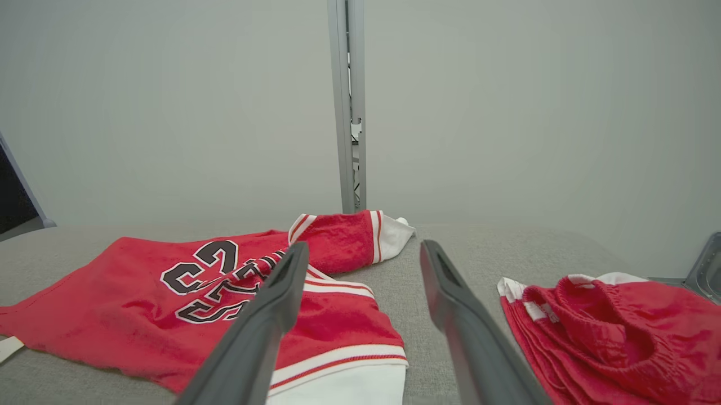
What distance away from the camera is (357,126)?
2.199 ft

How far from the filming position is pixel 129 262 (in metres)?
0.28

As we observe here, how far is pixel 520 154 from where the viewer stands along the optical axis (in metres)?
0.66

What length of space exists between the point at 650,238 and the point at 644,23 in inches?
20.94

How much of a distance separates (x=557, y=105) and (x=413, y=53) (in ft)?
1.11

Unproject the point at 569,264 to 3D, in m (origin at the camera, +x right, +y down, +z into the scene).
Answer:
(0.267, 0.049, 0.346)

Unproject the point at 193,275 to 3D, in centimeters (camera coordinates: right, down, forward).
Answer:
(-18.7, 5.7, 31.1)

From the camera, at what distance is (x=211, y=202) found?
774mm

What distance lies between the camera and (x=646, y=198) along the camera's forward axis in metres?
0.67

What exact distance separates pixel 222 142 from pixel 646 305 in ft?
2.63

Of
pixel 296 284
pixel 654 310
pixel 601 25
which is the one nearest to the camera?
pixel 296 284

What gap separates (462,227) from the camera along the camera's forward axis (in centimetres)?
44.9

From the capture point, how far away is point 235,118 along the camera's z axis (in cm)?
66.9

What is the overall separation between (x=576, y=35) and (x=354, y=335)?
726mm

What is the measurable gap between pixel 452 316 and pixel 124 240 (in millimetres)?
372

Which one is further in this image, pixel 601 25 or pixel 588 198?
pixel 588 198

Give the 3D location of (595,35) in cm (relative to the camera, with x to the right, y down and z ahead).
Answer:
(48.0, -38.7, 53.5)

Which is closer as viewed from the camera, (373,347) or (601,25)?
(373,347)

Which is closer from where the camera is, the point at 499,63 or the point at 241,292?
the point at 241,292

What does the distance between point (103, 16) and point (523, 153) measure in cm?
101.3

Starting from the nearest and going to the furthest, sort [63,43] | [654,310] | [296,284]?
[296,284], [654,310], [63,43]

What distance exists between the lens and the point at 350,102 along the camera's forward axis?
651mm

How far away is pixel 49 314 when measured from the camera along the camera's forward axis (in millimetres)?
255
